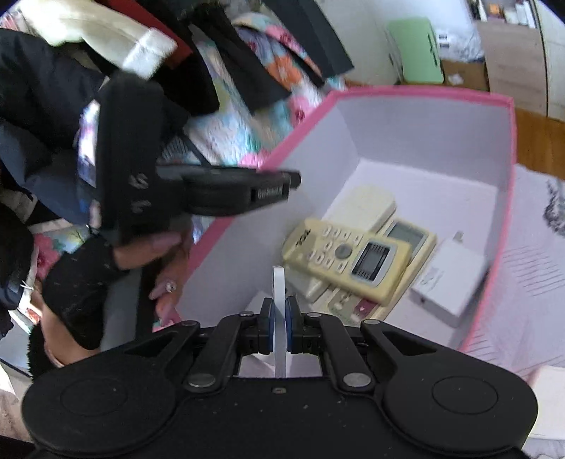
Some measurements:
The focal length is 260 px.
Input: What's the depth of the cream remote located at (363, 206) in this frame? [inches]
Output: 10.7
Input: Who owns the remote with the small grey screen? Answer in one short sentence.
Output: I can't tell from the photo who owns that remote.
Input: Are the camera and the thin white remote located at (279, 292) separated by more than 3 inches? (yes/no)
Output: Yes
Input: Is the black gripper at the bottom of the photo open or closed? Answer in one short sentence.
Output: The gripper looks closed, with its jaws brought together in the middle.
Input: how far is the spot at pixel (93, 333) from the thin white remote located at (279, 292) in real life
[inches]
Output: 5.7
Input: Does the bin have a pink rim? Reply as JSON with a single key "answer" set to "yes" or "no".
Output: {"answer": "yes"}
